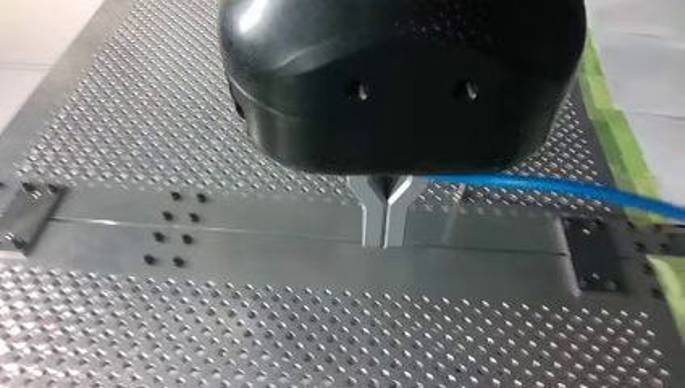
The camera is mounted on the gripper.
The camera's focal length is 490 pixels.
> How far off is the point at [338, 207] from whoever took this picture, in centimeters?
~57.3 centimeters
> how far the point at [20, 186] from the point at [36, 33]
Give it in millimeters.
~413 millimeters
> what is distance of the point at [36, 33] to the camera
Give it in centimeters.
~83.6 centimeters
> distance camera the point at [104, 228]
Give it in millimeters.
~540 millimeters
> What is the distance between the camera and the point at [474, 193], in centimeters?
~59.6 centimeters
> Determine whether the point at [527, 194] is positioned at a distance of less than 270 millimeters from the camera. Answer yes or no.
no
